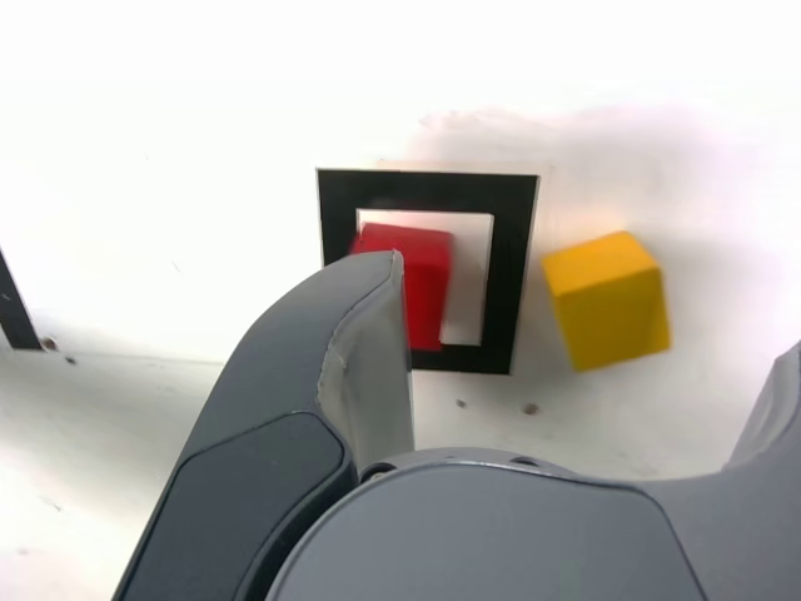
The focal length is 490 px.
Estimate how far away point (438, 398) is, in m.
0.27
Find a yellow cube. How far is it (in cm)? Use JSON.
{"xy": [607, 302], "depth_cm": 19.3}
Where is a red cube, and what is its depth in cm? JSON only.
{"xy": [424, 268], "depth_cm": 19.2}
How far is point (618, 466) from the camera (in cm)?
28.4
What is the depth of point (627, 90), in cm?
19.1
